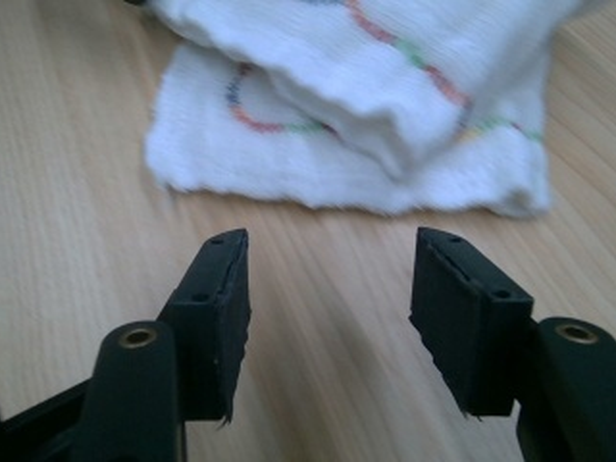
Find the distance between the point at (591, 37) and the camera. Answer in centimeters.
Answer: 20.5 centimeters
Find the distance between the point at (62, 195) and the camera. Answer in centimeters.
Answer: 13.4 centimeters
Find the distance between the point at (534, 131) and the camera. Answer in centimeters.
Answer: 15.9 centimeters
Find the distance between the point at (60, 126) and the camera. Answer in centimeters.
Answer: 14.6 centimeters
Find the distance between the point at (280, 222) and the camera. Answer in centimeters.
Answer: 13.9 centimeters
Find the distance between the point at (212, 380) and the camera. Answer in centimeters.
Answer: 6.7 centimeters
